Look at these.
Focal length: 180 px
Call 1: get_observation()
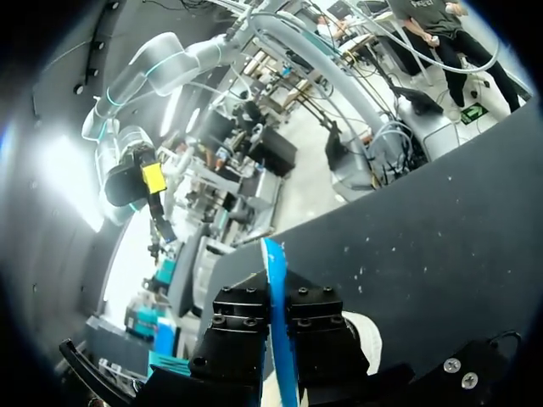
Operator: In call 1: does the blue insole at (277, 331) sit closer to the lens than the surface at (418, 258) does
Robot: Yes.
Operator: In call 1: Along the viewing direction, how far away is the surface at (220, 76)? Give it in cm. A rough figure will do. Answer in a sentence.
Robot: The camera is separated from the surface at (220, 76) by 429 centimetres.
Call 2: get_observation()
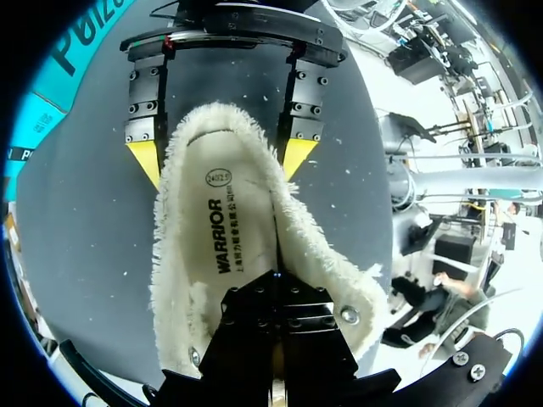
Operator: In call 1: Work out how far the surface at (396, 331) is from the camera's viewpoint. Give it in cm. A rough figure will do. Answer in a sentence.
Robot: The picture puts the surface at (396, 331) at a depth of 11 centimetres.
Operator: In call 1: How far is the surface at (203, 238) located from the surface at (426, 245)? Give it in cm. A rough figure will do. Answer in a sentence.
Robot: A string stretched from the surface at (203, 238) to the surface at (426, 245) would measure 126 centimetres.
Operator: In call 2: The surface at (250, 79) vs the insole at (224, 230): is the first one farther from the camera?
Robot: Yes.
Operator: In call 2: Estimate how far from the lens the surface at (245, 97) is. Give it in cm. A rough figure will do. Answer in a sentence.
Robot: The distance from the camera to the surface at (245, 97) is 14 centimetres.
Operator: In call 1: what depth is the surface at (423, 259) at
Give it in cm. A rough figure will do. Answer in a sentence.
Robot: The camera's distance to the surface at (423, 259) comes out to 12 centimetres.
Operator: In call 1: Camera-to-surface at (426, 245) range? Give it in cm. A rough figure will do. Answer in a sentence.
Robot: The picture puts the surface at (426, 245) at a depth of 13 centimetres.
